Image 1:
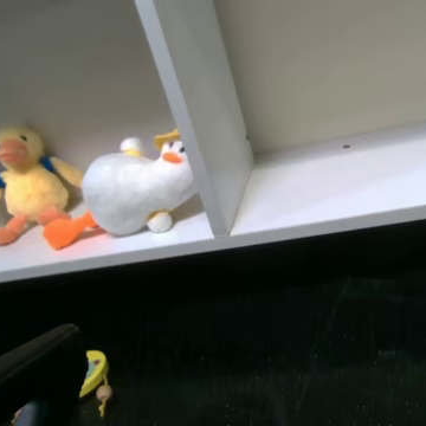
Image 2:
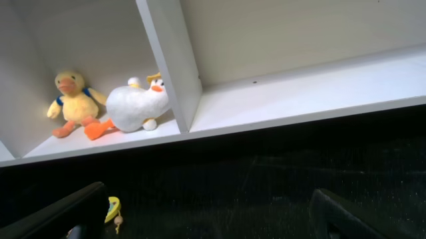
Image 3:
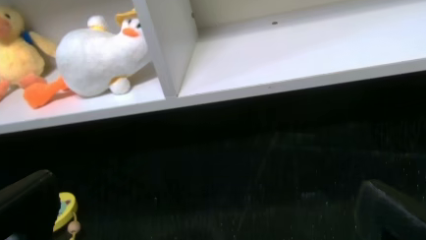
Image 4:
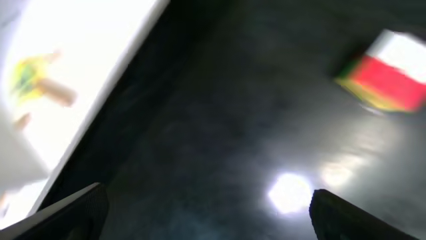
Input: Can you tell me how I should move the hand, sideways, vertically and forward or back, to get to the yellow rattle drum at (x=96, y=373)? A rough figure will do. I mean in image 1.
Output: 0.15 metres left, 0.20 metres down and 0.15 metres forward.
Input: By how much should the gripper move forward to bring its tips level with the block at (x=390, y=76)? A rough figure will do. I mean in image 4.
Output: 0.11 metres.
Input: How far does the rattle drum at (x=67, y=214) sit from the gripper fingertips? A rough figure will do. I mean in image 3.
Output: I estimate 0.29 metres.
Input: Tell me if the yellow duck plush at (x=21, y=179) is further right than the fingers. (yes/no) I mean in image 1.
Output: no
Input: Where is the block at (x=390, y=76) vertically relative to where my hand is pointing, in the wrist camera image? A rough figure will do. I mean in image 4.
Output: 0.02 metres up relative to the gripper axis.
